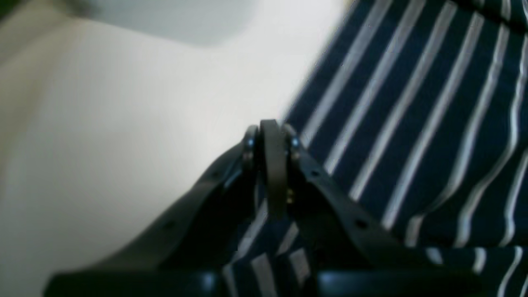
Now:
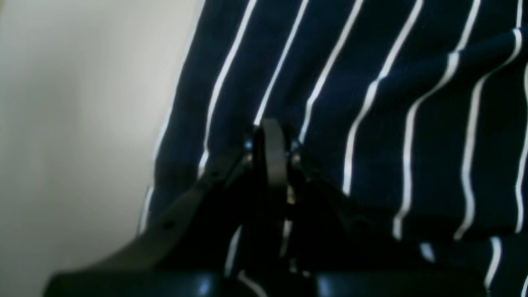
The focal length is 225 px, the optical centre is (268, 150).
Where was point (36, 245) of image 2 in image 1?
[67, 248]
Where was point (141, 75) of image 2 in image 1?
[182, 123]
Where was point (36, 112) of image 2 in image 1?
[92, 140]
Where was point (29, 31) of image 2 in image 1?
[98, 81]
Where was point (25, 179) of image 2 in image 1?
[70, 192]
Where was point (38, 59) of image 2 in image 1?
[101, 102]
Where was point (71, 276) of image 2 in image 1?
on the gripper
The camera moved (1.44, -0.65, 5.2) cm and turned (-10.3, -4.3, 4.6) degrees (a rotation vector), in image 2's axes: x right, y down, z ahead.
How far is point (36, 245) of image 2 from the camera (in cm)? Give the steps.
Match in image 1: (67, 248)
Lens distortion: too large to triangulate
Estimated depth ~ 14.4 cm
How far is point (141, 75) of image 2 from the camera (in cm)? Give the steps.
Match in image 1: (182, 123)
Lens distortion: small
Corrected for the turn = (182, 123) rotated by (10.3, 4.3, -4.6) degrees = (195, 88)
Shift in x = 195 - 141 = 54 px
Pixels from centre = 195 - 268 = -73 px
Depth = (focal length * move right - pixels from centre * move ahead) / shift = (225 * 1.44 - (-73) * 5.2) / 54 = (324 - (-379.6)) / 54 = 703.6 / 54 = 13.0 cm
